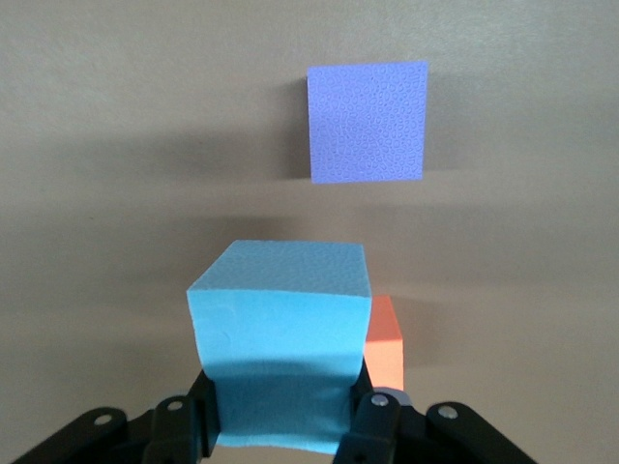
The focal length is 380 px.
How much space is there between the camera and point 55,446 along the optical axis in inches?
3.76

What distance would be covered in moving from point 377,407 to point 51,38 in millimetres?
286

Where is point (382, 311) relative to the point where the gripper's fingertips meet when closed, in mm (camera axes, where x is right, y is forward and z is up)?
(63, 113, 2)

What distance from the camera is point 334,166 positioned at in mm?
197

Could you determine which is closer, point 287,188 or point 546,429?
point 287,188

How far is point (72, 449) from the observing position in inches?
3.70

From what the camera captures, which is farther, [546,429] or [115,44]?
[546,429]

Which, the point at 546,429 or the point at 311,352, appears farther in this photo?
the point at 546,429

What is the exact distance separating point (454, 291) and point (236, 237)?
17.3 centimetres

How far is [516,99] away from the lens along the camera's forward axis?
24.2 cm

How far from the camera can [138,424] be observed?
113 millimetres

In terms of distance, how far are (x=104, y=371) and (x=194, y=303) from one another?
10.79 inches

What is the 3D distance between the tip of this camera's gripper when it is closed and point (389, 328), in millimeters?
111

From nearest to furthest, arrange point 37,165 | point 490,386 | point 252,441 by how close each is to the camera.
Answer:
point 252,441, point 37,165, point 490,386

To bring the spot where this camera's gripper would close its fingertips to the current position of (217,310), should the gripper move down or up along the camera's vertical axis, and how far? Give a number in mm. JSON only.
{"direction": "up", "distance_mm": 35}

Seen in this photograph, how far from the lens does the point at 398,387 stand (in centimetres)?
24.4

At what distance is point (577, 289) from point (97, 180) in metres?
0.37

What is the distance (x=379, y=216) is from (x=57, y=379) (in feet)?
1.04

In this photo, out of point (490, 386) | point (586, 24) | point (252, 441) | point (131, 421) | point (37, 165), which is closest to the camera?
point (131, 421)

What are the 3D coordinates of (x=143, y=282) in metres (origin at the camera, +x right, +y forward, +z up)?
(-0.134, 0.296, -0.039)

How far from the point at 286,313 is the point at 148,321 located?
23.4cm

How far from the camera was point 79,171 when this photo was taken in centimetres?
26.7

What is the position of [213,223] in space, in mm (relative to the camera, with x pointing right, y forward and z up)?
(-73, 277, 7)

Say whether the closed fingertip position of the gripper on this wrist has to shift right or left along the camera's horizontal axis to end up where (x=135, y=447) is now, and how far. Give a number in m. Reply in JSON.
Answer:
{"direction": "left", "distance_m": 0.038}

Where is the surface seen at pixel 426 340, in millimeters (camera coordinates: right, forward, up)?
(94, 308, -89)

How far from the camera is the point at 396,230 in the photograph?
0.28 meters

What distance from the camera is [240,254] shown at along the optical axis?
0.15m
